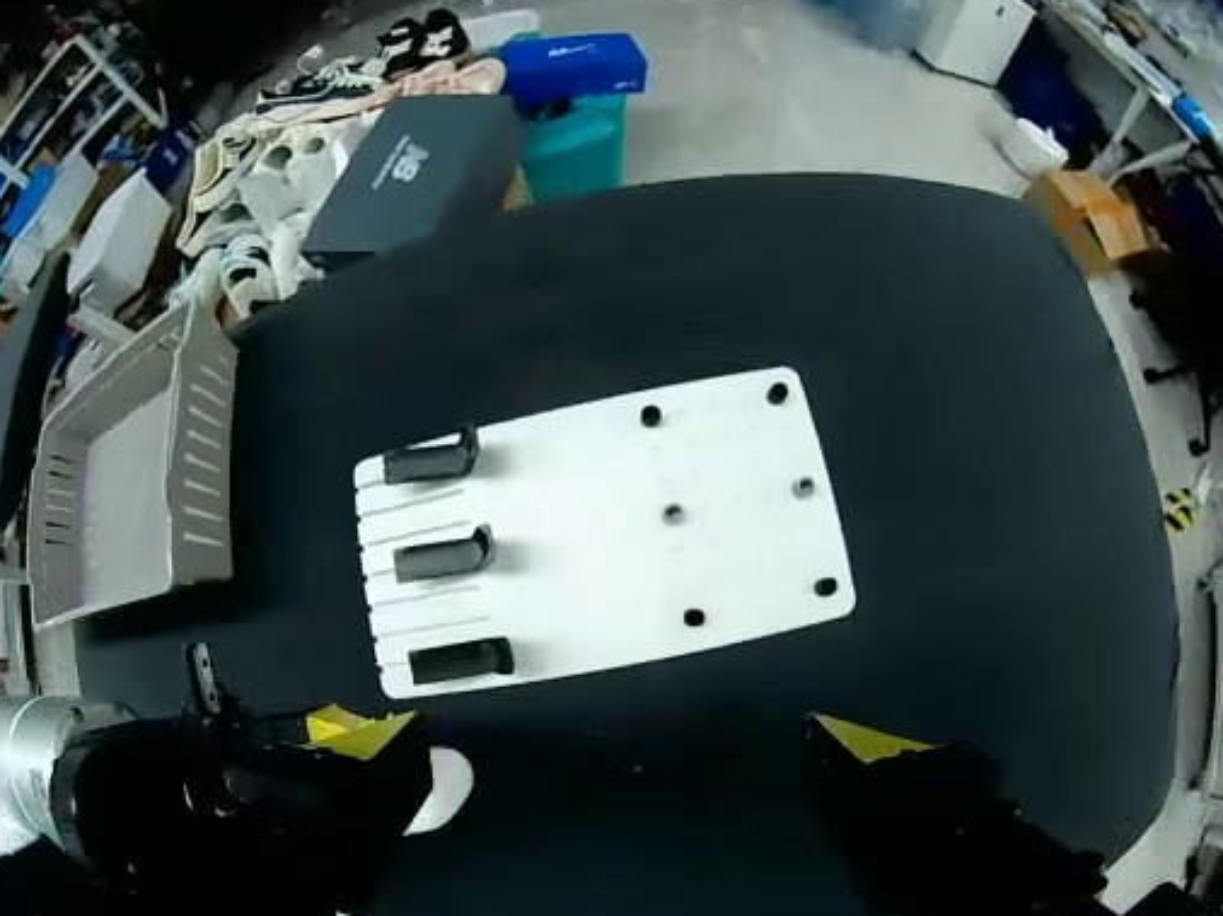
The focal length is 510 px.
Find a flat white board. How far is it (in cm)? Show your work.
Pixel: (586, 583)
Endpoints: (569, 407), (624, 665)
Apparent size = √((624 - 569)² + (665 - 407)²) = 264 px
Physical size ≈ 15.8 cm
Distance from the camera = focal length × physical size / apparent size = 510 × 15.8 / 264 = 30.5 cm
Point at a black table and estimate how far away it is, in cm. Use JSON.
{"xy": [801, 291], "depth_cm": 31.6}
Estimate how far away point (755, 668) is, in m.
0.289
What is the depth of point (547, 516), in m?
0.300
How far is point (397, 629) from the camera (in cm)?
29.9
